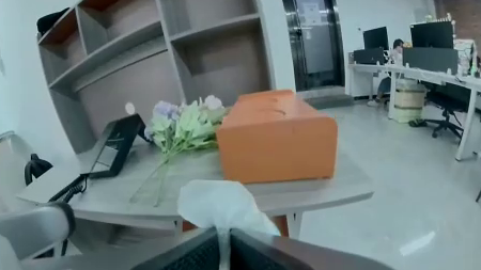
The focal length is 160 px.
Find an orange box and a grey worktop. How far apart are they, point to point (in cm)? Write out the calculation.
Orange box: at (278, 139), depth: about 18.3 cm
Grey worktop: at (335, 191), depth: about 16.6 cm
Gap across the image: about 9.3 cm
Depth gap = 18.3 - 16.6 = 1.7 cm
Total distance = sqrt(gap across the image^2 + depth gap^2) = sqrt(9.3^2 + 1.7^2) = 9.5 cm
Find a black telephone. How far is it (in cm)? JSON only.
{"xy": [115, 143], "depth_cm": 36.0}
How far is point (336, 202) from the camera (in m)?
0.155
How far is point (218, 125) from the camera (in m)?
0.351
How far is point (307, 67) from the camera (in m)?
2.780
